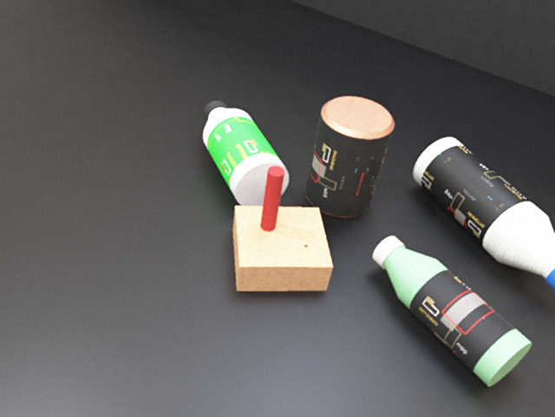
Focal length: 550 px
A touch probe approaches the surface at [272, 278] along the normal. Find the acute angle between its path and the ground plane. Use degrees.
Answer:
0
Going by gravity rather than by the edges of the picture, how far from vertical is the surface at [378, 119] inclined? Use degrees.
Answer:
90
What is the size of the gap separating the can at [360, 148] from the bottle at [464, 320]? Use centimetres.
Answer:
6
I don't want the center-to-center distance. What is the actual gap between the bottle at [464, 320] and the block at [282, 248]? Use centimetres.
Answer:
5
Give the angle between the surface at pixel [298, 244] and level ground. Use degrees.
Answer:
0
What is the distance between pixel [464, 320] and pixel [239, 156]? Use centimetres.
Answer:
26
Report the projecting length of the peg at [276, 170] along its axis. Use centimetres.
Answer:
7
